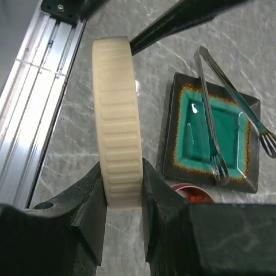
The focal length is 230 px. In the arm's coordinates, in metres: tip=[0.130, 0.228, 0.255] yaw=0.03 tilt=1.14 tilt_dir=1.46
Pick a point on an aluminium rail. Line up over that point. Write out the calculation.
Aluminium rail: pixel (19, 115)
Where the gripper would land: (125, 164)
Error right in the picture ~ -0.119 m
Error up in the picture ~ 0.105 m
Picture right, in the arm's axes = (cos(yaw), sin(yaw)) = (cos(0.03), sin(0.03)) = (1.000, 0.030)
Picture up, in the arm's axes = (-sin(yaw), cos(yaw)) = (-0.030, 1.000)
Move = error right * picture right + error up * picture up = -0.119 * (1.000, 0.030) + 0.105 * (-0.030, 1.000) = (-0.122, 0.101) m
New position = tip + move = (0.130, 0.228) + (-0.122, 0.101) = (0.008, 0.329) m
Distance to move = sqrt((-0.122)**2 + 0.101**2) = 0.158 m
Lined up already (within 0.02 m)? 0.158 >= 0.02, so no
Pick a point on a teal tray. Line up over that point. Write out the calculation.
Teal tray: pixel (233, 123)
Where the gripper would land: (125, 164)
Error right in the picture ~ 0.294 m
Error up in the picture ~ 0.125 m
Picture right, in the arm's axes = (cos(yaw), sin(yaw)) = (cos(0.03), sin(0.03)) = (1.000, 0.030)
Picture up, in the arm's axes = (-sin(yaw), cos(yaw)) = (-0.030, 1.000)
Move = error right * picture right + error up * picture up = 0.294 * (1.000, 0.030) + 0.125 * (-0.030, 1.000) = (0.290, 0.134) m
New position = tip + move = (0.130, 0.228) + (0.290, 0.134) = (0.420, 0.362) m
Distance to move = sqrt(0.290**2 + 0.134**2) = 0.319 m
Lined up already (within 0.02 m)? 0.319 >= 0.02, so no
